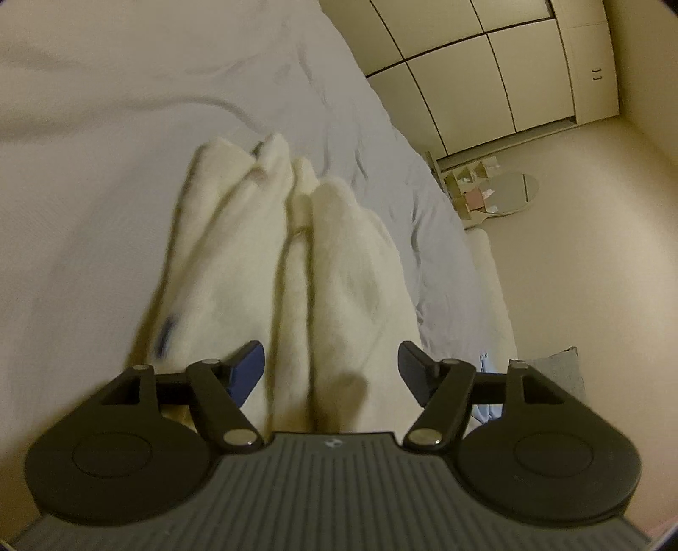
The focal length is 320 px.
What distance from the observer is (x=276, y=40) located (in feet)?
1.195

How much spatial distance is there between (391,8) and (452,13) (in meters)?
0.389

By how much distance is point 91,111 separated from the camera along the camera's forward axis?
11.5cm

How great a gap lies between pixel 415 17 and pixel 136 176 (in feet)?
6.840

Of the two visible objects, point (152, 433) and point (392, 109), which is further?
point (392, 109)

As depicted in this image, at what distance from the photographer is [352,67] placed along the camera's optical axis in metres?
0.819

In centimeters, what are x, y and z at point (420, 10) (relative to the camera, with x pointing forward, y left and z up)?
(139.0, -51.4, 161.6)

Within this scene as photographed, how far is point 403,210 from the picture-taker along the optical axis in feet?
2.667

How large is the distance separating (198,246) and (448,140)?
2407 mm

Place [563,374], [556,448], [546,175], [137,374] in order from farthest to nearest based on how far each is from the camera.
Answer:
[546,175], [563,374], [137,374], [556,448]

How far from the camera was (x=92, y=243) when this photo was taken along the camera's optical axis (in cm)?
11.2

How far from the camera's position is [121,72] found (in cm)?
13.6

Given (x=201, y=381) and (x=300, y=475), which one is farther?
(x=201, y=381)

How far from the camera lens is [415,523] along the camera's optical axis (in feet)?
0.127

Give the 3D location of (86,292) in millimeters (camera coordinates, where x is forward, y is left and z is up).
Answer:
(105, 108, -8)

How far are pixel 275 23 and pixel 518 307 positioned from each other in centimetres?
166.2

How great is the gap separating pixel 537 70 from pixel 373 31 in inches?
46.86

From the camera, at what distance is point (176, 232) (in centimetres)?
16.3

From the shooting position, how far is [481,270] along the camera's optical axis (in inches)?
61.04

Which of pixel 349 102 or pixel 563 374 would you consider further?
pixel 563 374

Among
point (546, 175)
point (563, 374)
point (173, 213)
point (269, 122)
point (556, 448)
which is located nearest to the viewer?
point (556, 448)

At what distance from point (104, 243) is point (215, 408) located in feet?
0.338

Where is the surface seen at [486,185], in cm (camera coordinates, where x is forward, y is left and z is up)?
(204.1, -108.5, 63.9)
